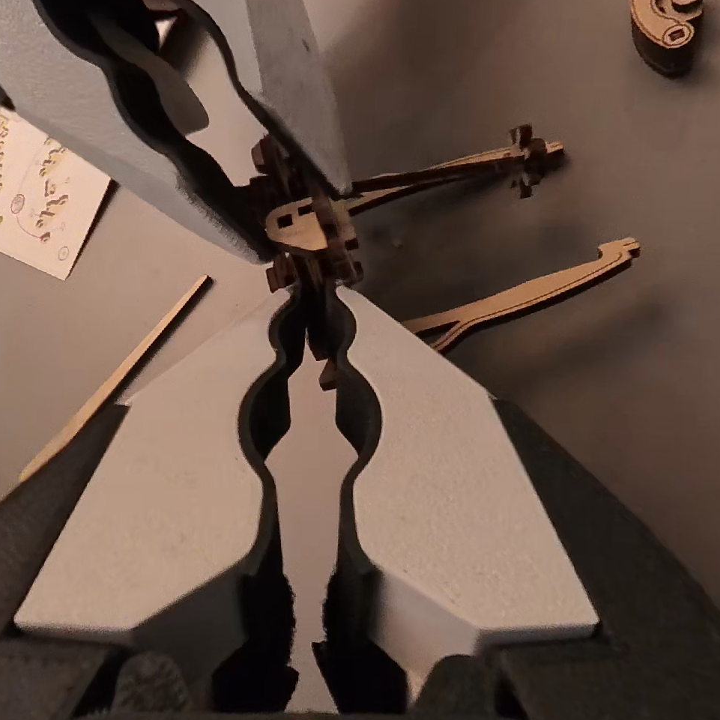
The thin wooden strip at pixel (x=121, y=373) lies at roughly 21cm from the camera.
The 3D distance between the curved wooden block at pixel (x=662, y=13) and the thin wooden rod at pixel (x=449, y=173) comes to 7cm.
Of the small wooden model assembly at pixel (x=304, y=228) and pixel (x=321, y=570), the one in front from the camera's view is the small wooden model assembly at pixel (x=304, y=228).
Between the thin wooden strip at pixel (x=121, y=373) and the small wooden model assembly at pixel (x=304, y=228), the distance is 12cm.
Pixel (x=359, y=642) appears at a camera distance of 16cm.
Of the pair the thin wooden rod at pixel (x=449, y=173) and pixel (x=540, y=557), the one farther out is the thin wooden rod at pixel (x=449, y=173).
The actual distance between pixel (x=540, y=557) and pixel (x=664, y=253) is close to 11cm.
